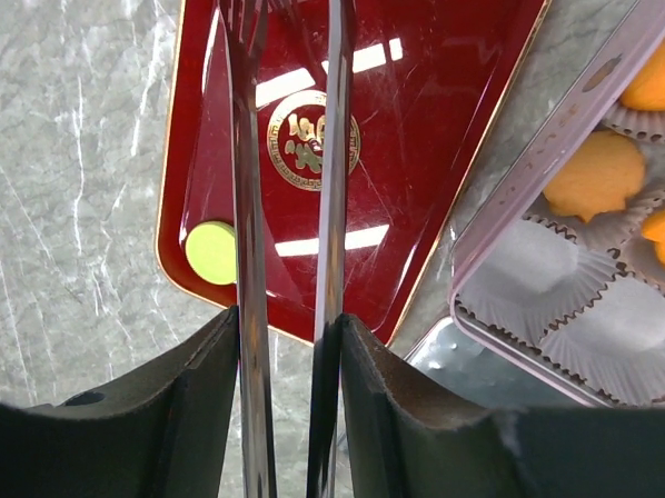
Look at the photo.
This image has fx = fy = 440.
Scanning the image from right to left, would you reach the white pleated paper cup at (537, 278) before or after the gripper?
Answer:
before
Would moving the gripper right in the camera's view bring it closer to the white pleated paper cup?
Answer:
yes
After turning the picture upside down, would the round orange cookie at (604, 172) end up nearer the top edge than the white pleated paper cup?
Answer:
no
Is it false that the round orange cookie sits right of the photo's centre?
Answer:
no
